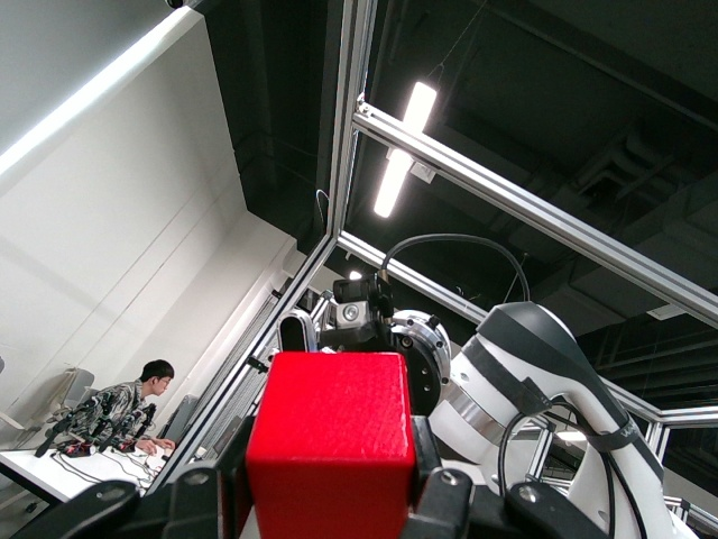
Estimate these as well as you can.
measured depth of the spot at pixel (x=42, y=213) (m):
2.65
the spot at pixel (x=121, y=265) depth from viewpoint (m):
3.65
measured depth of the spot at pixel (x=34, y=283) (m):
2.81
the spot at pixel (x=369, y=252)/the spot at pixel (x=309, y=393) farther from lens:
spot at pixel (x=369, y=252)
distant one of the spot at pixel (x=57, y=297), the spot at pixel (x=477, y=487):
spot at pixel (x=57, y=297)
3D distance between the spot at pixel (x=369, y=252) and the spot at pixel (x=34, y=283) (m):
2.58
